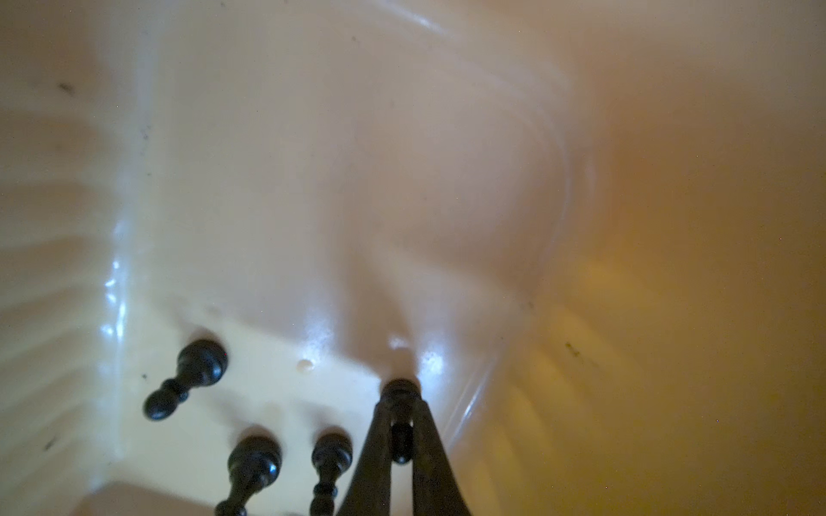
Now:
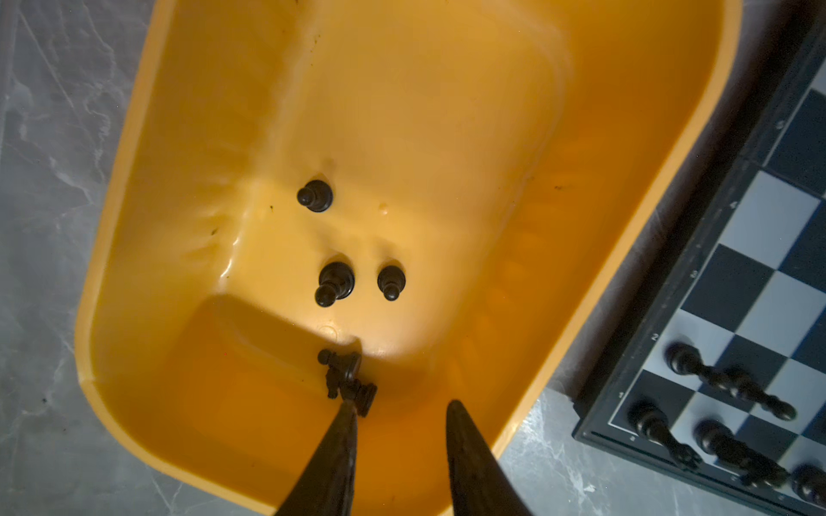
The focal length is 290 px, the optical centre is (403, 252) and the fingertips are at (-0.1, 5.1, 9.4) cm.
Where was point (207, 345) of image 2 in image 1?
out of view
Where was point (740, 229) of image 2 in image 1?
out of view
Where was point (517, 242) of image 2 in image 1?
[510, 404]
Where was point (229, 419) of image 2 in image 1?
out of view
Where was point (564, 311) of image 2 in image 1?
out of view
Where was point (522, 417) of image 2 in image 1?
out of view
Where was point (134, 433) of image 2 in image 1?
out of view
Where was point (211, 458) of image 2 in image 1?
out of view
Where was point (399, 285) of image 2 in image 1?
[341, 462]
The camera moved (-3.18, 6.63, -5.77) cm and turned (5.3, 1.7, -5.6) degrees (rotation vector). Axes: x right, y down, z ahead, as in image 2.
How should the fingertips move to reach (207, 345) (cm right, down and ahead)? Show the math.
Match in image 1: out of view, so can't triangulate
Depth by eye ≈ 15.6 cm
Right of the camera ≈ -10.5 cm
Down from the camera ≈ 4.7 cm
From the fingertips = (right, down, depth) - fingertips = (-10.5, 4.7, 15.6) - (-0.1, 5.1, 9.4) = (-10.4, -0.4, 6.2) cm
If I closed now, would that point be between the fingertips? no
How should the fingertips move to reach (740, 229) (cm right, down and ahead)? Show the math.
Match in image 1: out of view, so can't triangulate
Depth by eye ≈ 14.3 cm
Right of the camera = (x - centre x) * depth / focal length = (740 - 403) * 14.3 / 290 = 16.6 cm
Down from the camera = (y - centre y) * depth / focal length = (229 - 252) * 14.3 / 290 = -1.1 cm
From the fingertips = (right, down, depth) - fingertips = (16.6, -1.1, 14.3) - (-0.1, 5.1, 9.4) = (16.7, -6.2, 4.9) cm
If I closed now, would that point be between the fingertips? no
